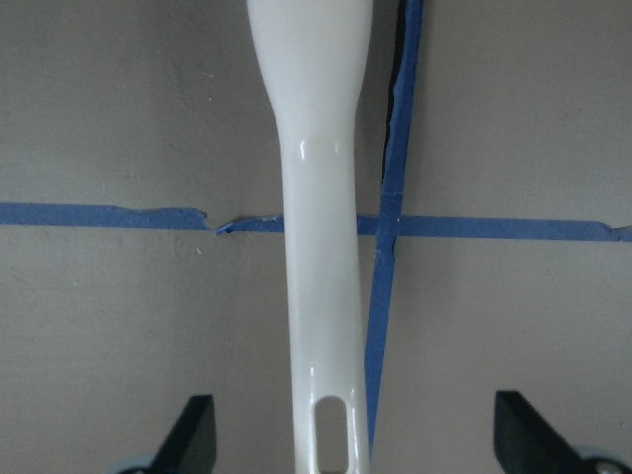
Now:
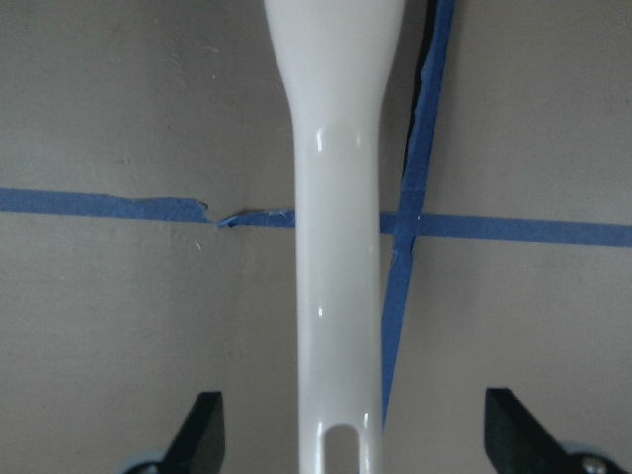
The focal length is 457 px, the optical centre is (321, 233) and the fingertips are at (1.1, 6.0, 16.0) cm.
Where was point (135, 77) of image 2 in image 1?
[140, 101]
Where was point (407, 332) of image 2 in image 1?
[393, 325]
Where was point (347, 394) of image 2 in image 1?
[334, 370]
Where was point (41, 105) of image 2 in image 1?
[56, 128]
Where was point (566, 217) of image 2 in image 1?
[532, 215]
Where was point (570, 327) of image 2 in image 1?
[544, 317]
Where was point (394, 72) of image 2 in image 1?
[370, 90]
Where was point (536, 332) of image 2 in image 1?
[513, 322]
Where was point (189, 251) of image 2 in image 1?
[190, 256]
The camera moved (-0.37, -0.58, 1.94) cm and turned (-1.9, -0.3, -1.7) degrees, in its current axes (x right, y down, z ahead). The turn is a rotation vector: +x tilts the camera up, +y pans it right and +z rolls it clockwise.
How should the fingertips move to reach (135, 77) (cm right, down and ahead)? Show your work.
Match in image 1: (140, 101)
Lens distortion: small
With the camera's turn undone = (140, 101) rotated by (1.9, 0.3, 1.7) degrees = (145, 79)
Disparity in x = 145 − 135 = 10 px
Pixels from centre = 145 − 321 = -176 px
Depth = (focal length × move right − pixels from centre × move ahead) / disparity = (457 × (-0.37) − (-176) × 1.94) / 10 = (-169.09 − (-341.44)) / 10 = 172.35 / 10 = 17.2 cm
Right of the camera = (x − centre x) × depth / focal length = (135 − 321) × 17.2 / 457 = -7.0 cm
Down from the camera = (y − centre y) × depth / focal length = (77 − 233) × 17.2 / 457 = -5.9 cm
Offset = (right, down, depth) − fingertips = (-7.0, -5.9, 17.2) − (1.1, 6.0, 16.0) = (-8.1, -11.9, 1.2) cm
Between the fingers? no
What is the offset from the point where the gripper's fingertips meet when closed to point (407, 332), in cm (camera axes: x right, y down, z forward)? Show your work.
Match in image 1: (393, 325)
Lens distortion: small
With the camera's turn undone = (393, 325) rotated by (1.9, 0.3, 1.7) degrees = (392, 312)
Disparity in y = 312 − 332 = -20 px
Pixels from centre = 312 − 233 = 79 px
Depth = (focal length × move down − pixels from centre × move ahead) / disparity = (457 × (-0.58) − 79 × 1.94) / (-20) = (-265.06 − 153.26) / (-20) = -418.32 / (-20) = 20.9 cm
Right of the camera = (x − centre x) × depth / focal length = (407 − 321) × 20.9 / 457 = 3.9 cm
Down from the camera = (y − centre y) × depth / focal length = (332 − 233) × 20.9 / 457 = 4.5 cm
Offset = (right, down, depth) − fingertips = (3.9, 4.5, 20.9) − (1.1, 6.0, 16.0) = (2.8, -1.5, 4.9) cm
Between the fingers? no
